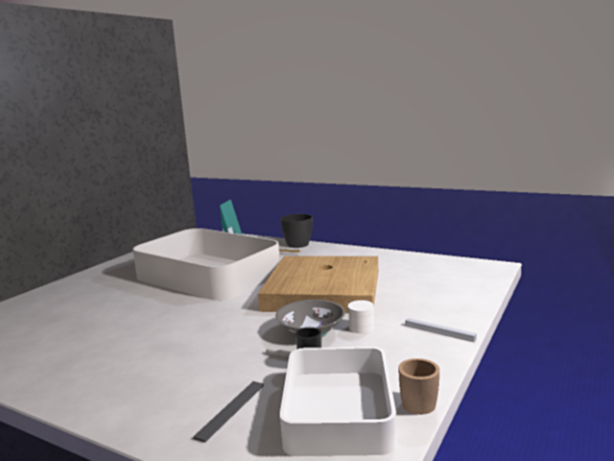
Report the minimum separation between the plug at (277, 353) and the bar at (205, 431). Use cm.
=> 7.1 centimetres
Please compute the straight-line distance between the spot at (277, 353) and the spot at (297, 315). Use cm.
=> 11.1 centimetres
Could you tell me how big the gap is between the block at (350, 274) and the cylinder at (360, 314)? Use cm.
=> 3.3 centimetres
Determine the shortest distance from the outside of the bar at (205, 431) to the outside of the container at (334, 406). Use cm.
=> 3.6 centimetres
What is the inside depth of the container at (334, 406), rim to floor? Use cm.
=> 3.6 centimetres
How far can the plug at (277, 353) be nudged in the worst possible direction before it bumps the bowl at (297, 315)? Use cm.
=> 3.6 centimetres
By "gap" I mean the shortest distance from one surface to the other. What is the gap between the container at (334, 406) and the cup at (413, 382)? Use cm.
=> 1.1 centimetres
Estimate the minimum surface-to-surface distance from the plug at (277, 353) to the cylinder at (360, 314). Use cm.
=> 11.1 centimetres
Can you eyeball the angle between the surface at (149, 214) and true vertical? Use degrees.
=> 0°
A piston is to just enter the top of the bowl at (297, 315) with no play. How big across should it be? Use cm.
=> 10.2 centimetres
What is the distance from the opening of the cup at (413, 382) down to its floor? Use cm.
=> 4.6 centimetres
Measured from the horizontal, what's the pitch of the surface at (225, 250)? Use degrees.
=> 90°
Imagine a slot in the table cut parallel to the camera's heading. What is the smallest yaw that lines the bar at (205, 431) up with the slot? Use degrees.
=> 28°
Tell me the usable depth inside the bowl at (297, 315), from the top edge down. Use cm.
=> 2.8 centimetres
